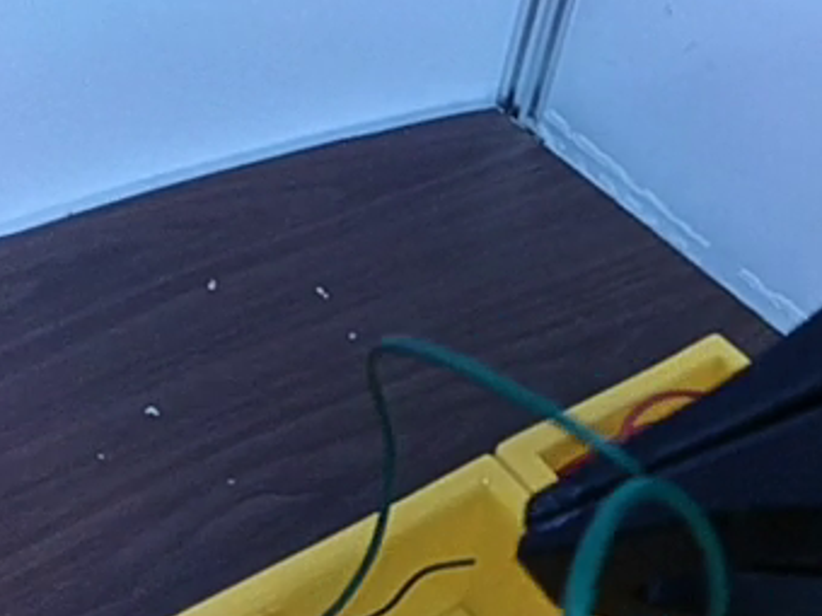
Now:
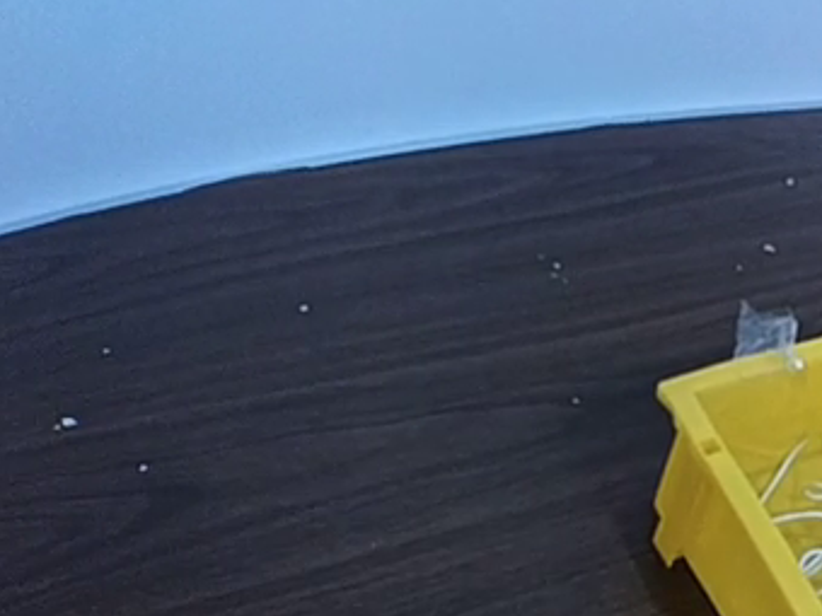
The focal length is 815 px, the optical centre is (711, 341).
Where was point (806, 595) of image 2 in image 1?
out of view
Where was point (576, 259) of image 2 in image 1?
out of view
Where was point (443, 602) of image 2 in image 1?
out of view
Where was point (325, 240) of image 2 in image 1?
out of view
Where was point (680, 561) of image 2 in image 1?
out of view
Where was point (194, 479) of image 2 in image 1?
out of view
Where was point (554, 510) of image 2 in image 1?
out of view
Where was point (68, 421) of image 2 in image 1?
out of view
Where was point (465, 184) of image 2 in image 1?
out of view
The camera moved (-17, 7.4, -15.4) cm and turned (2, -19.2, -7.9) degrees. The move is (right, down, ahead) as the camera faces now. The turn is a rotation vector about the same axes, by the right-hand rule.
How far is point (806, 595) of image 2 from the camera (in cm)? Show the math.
In image 1: out of view, so can't triangulate
Depth ~ 24.8 cm
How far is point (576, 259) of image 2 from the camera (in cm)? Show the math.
In image 1: out of view, so can't triangulate
Depth ~ 46.5 cm
